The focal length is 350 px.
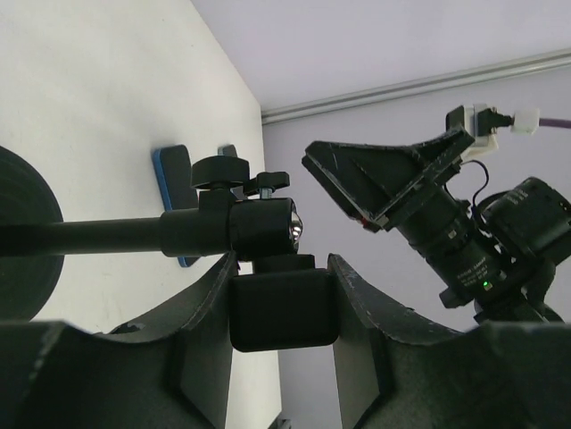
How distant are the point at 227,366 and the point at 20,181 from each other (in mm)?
174

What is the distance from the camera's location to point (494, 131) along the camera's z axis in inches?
12.45

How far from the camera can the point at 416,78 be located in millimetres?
810

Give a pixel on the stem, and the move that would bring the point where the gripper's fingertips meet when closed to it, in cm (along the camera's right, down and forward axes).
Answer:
(106,237), offset (-8.1, -0.9, 1.0)

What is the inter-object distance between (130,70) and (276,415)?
657 millimetres

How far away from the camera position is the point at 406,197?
0.951 ft

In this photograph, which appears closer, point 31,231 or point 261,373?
point 31,231

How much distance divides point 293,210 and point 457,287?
0.252 m

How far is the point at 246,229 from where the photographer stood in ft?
0.460

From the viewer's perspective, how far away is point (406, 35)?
0.667 m

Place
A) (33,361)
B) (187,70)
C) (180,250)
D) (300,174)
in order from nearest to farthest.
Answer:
(33,361)
(180,250)
(187,70)
(300,174)

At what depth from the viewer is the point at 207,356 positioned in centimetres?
8.1

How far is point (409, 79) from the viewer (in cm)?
81.2

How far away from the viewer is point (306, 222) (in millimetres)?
845

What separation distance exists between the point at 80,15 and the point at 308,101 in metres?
0.616

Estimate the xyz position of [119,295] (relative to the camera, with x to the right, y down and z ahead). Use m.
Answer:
(-0.152, 0.068, 0.315)

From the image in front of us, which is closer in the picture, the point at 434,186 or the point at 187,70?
the point at 434,186

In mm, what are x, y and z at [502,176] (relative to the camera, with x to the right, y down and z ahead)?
(475, -96, 765)
